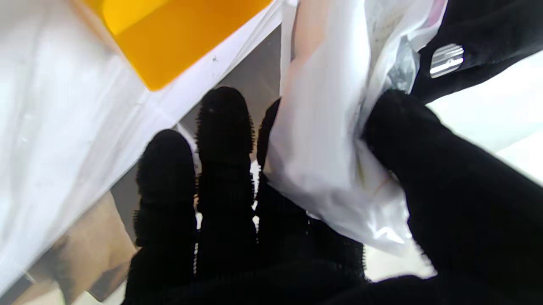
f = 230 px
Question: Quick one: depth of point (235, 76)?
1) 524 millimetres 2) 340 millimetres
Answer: 1

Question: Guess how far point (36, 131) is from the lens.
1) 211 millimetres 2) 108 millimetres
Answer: 1

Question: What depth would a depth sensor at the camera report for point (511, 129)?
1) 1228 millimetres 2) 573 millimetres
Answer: 2

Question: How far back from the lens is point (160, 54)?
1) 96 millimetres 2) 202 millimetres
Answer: 2

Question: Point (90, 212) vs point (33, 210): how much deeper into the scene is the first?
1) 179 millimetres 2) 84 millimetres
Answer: 1

